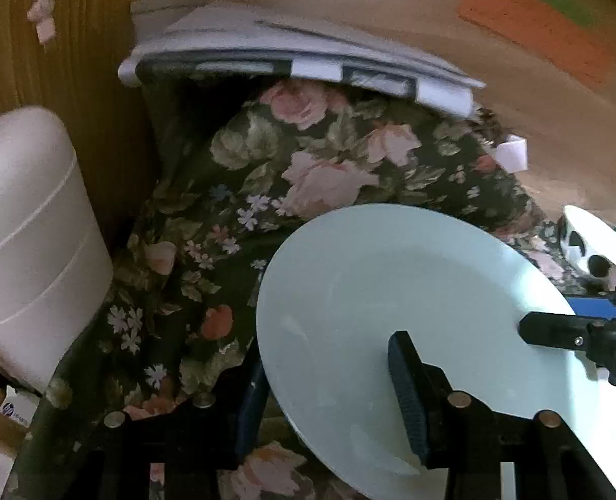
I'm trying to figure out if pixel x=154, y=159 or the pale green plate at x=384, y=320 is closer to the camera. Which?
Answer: The pale green plate at x=384, y=320
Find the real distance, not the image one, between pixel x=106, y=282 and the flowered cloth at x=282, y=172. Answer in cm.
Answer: Roughly 12.0 cm
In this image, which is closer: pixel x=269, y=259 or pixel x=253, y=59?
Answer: Pixel x=253, y=59
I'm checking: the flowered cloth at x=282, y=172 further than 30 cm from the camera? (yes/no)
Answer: No
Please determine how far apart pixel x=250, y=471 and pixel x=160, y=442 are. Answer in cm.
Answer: Roughly 7.7 cm
